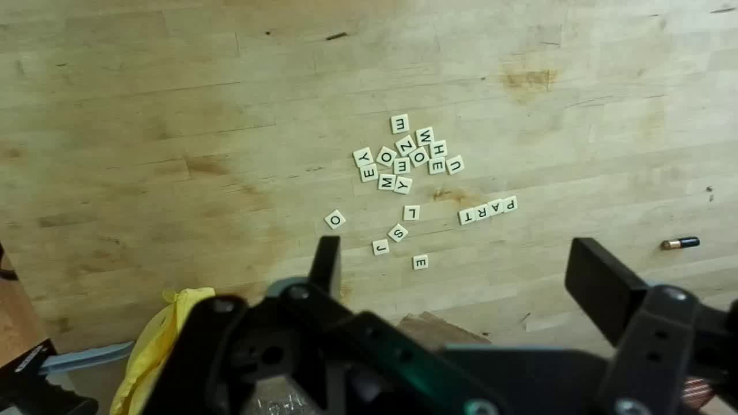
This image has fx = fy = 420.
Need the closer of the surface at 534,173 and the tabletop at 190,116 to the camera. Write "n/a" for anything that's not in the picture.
tabletop at 190,116
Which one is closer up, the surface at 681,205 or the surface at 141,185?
surface at 141,185
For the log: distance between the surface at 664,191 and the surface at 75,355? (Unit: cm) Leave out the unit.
78
